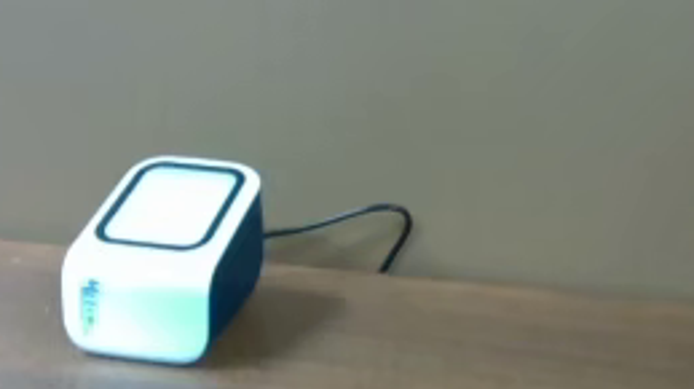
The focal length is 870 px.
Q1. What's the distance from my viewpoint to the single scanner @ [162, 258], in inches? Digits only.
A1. 20.5

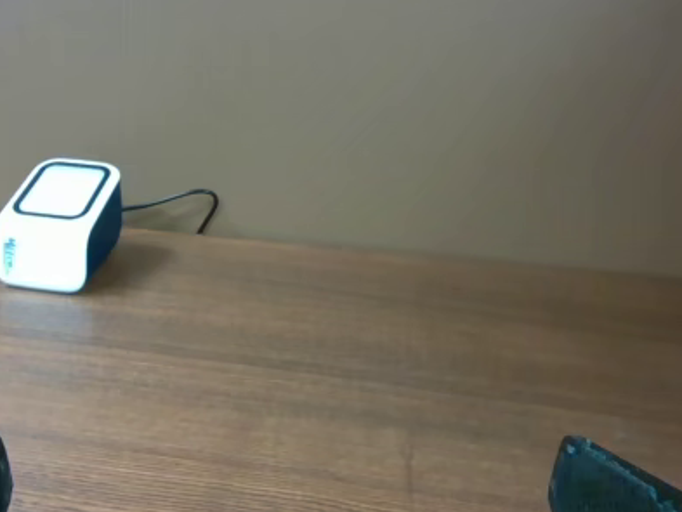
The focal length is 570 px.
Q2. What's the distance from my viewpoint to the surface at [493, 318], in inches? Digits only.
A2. 21.4

